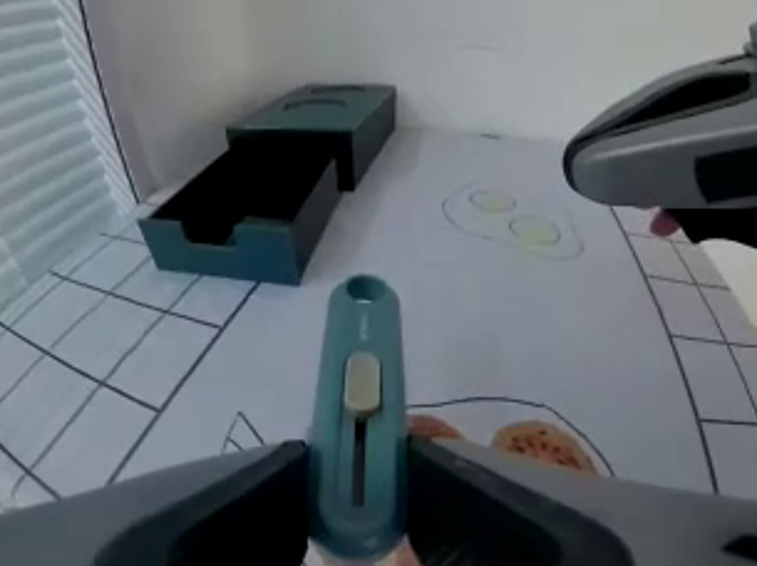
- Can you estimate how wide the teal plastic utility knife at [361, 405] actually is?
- about 27 millimeters
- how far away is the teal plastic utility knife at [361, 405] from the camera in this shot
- about 106 millimeters
